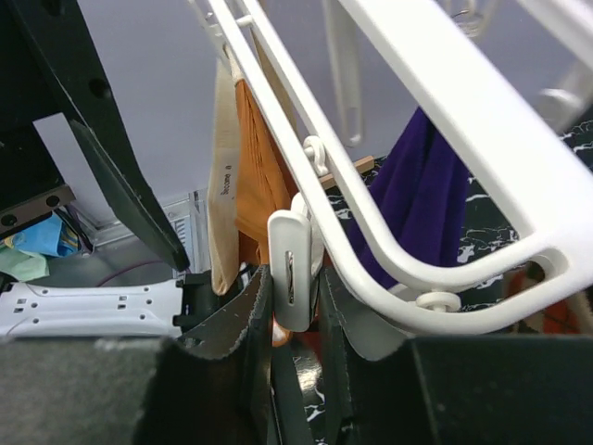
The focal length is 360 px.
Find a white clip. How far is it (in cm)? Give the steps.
Position in the image: (313, 147)
Endpoints: (308, 136), (326, 174)
Size in the image = sqrt((326 - 308)**2 + (174 - 136)**2) = 42 px
Physical size ~ 1.3 cm
Depth = focal length * physical size / size in the image = 360 * 1.3 / 42 = 11.1 cm
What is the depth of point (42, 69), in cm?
14.6
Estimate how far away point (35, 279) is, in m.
0.670
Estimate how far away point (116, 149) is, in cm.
14.7
